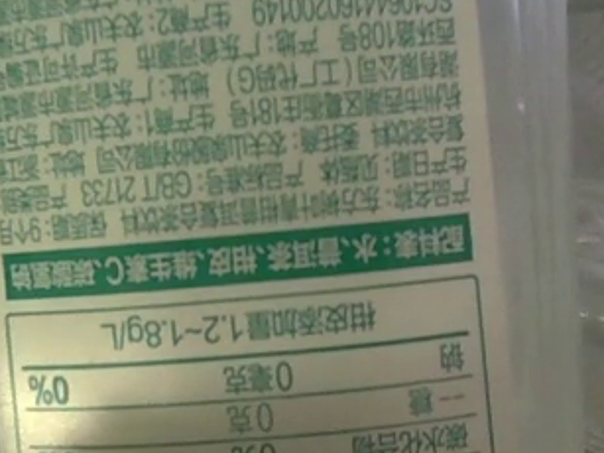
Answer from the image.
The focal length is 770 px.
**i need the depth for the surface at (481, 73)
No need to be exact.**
about 6 cm

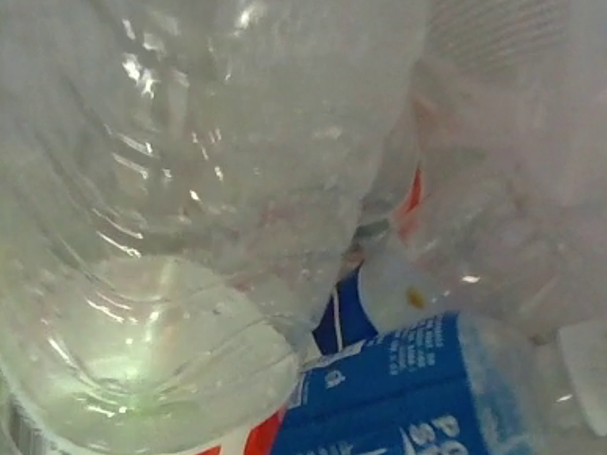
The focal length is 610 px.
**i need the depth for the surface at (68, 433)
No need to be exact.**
about 12 cm

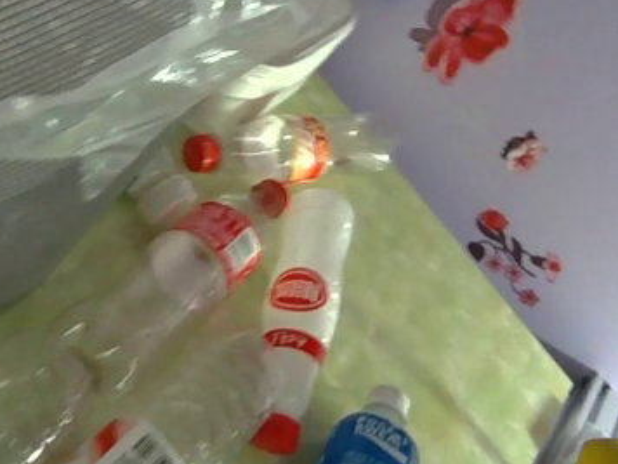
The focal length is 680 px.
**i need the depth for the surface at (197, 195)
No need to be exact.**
about 49 cm

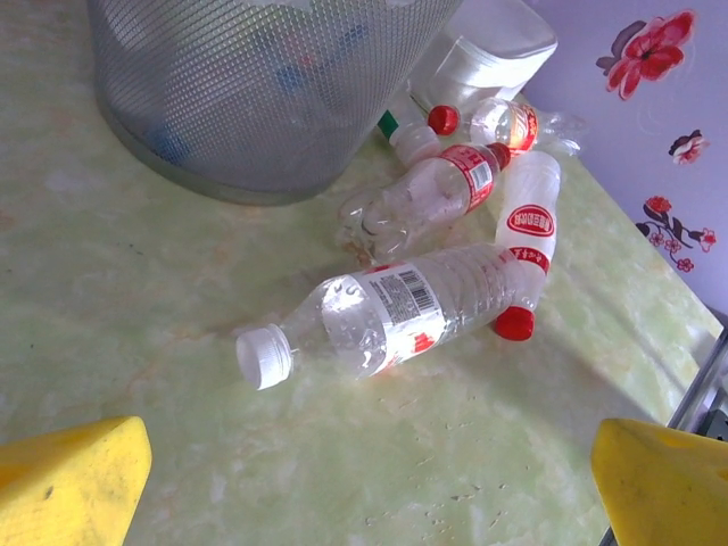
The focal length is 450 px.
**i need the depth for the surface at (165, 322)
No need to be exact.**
about 27 cm

